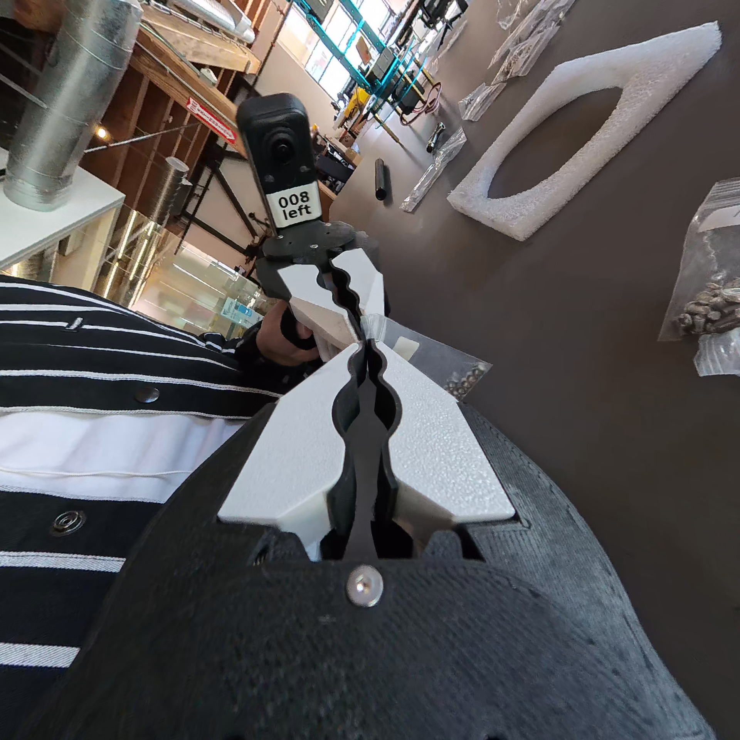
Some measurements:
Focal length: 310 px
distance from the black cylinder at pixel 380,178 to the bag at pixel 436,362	45 cm
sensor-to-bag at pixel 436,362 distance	16 cm
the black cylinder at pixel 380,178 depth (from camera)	49 cm
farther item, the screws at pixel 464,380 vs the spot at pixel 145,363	the spot at pixel 145,363
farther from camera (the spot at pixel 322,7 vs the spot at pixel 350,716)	the spot at pixel 322,7
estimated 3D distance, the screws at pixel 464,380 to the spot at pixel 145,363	25 cm
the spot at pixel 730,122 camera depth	13 cm
